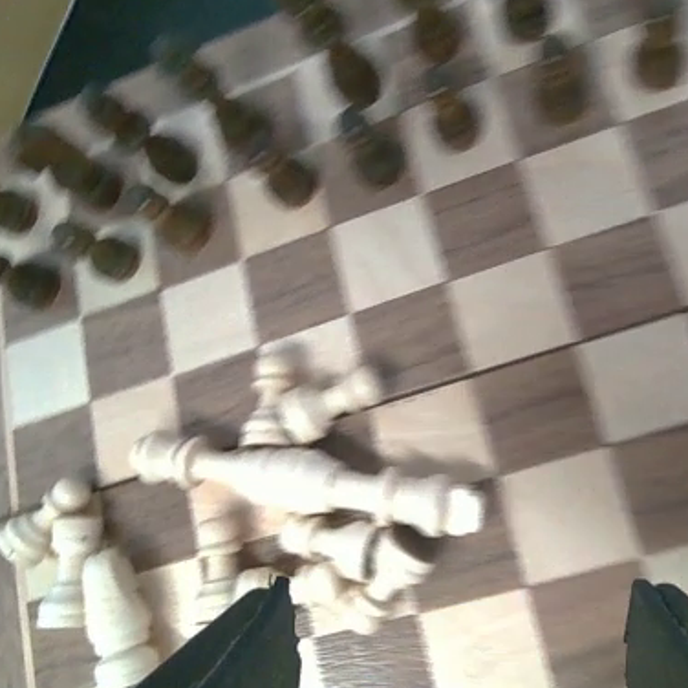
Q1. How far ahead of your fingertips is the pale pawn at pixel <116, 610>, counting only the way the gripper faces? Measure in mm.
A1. 76

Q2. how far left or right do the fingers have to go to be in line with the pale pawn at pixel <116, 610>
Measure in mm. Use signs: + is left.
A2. +95

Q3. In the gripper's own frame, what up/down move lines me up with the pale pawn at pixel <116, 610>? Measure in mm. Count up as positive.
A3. -74

